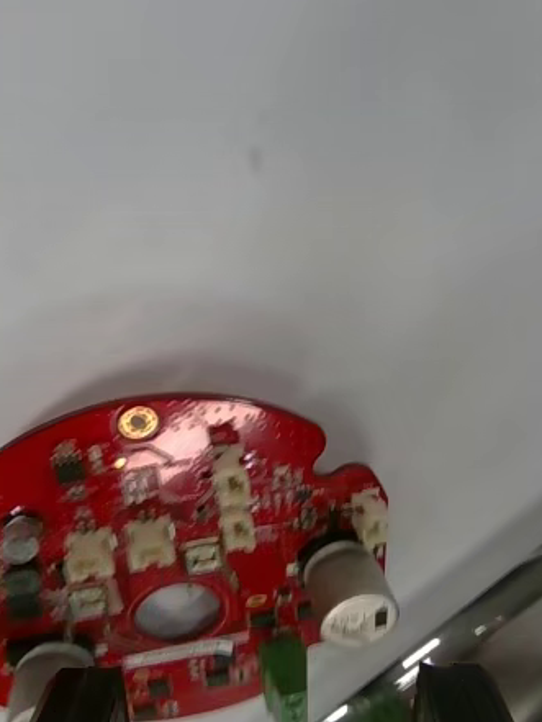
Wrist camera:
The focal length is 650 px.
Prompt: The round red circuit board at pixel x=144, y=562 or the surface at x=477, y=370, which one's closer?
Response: round red circuit board at pixel x=144, y=562

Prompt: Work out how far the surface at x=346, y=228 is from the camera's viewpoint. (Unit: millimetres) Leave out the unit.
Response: 121

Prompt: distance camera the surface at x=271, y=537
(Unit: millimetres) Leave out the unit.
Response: 128

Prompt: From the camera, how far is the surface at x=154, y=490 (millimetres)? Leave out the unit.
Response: 116

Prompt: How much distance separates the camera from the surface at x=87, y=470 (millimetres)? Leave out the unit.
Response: 112

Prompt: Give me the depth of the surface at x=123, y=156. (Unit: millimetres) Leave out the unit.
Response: 110

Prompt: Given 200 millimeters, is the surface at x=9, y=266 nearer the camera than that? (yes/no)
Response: yes

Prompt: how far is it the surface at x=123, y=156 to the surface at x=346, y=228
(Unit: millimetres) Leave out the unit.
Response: 42

